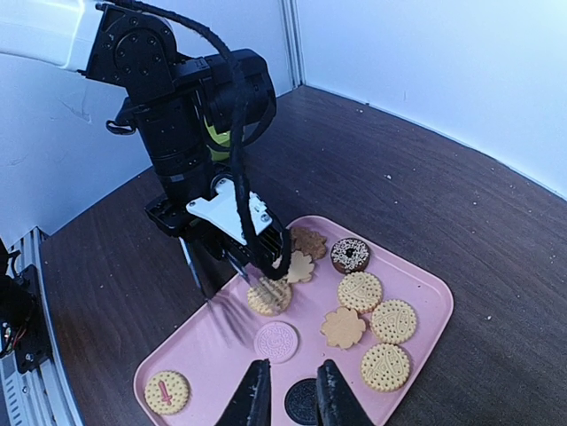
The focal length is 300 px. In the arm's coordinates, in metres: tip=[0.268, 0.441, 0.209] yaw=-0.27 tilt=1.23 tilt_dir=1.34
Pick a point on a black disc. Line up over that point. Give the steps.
Black disc: at (306, 401)
Where the gripper would land: (319, 424)
Offset right in the picture ≈ -0.010 m
Offset up in the picture ≈ 0.021 m
Picture right, in the arm's axes = (cos(yaw), sin(yaw)) = (cos(-0.27), sin(-0.27)) = (0.964, -0.267)
Picture up, in the arm's axes = (-sin(yaw), cos(yaw)) = (0.267, 0.964)
Move = offset right × picture right + offset up × picture up = -0.010 × (0.964, -0.267) + 0.021 × (0.267, 0.964) = (-0.004, 0.023) m
New position = tip + move = (0.268, 0.441) + (-0.004, 0.023) = (0.264, 0.464) m
Distance to move = √((-0.004)² + 0.023²) = 0.023 m
Already lined up (within 0.02 m)? 0.023 ≥ 0.02, so no
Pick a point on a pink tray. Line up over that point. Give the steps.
Pink tray: at (425, 298)
Where the gripper would land: (319, 424)
Offset right in the picture ≈ 0.124 m
Offset up in the picture ≈ 0.117 m
Picture right, in the arm's axes = (cos(yaw), sin(yaw)) = (cos(-0.27), sin(-0.27)) = (0.964, -0.267)
Picture up, in the arm's axes = (-sin(yaw), cos(yaw)) = (0.267, 0.964)
Move = offset right × picture right + offset up × picture up = 0.124 × (0.964, -0.267) + 0.117 × (0.267, 0.964) = (0.151, 0.080) m
New position = tip + move = (0.268, 0.441) + (0.151, 0.080) = (0.419, 0.521) m
Distance to move = √(0.151² + 0.080²) = 0.171 m
Already lined up (within 0.02 m)? 0.171 ≥ 0.02, so no
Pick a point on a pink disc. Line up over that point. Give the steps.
Pink disc: at (278, 341)
Where the gripper would land: (319, 424)
Offset right in the picture ≈ -0.036 m
Offset up in the picture ≈ 0.085 m
Picture right, in the arm's axes = (cos(yaw), sin(yaw)) = (cos(-0.27), sin(-0.27)) = (0.964, -0.267)
Picture up, in the arm's axes = (-sin(yaw), cos(yaw)) = (0.267, 0.964)
Move = offset right × picture right + offset up × picture up = -0.036 × (0.964, -0.267) + 0.085 × (0.267, 0.964) = (-0.012, 0.092) m
New position = tip + move = (0.268, 0.441) + (-0.012, 0.092) = (0.256, 0.533) m
Distance to move = √((-0.012)² + 0.092²) = 0.093 m
Already lined up (within 0.02 m)? 0.093 ≥ 0.02, so no
